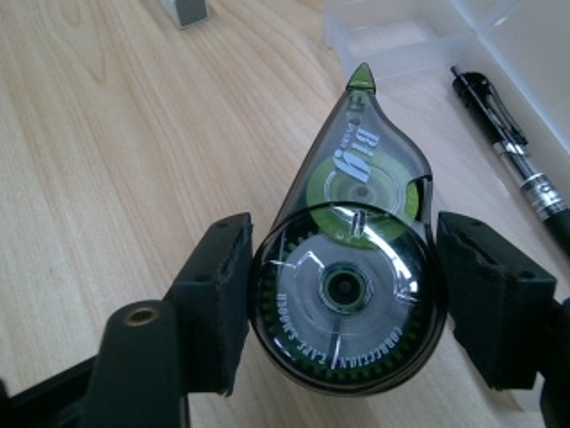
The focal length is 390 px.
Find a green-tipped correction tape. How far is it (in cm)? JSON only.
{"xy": [350, 288], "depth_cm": 7.9}
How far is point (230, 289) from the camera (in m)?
0.075
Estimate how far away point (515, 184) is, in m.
0.186
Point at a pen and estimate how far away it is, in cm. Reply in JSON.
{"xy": [472, 86], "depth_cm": 19.9}
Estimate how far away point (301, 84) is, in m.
0.206
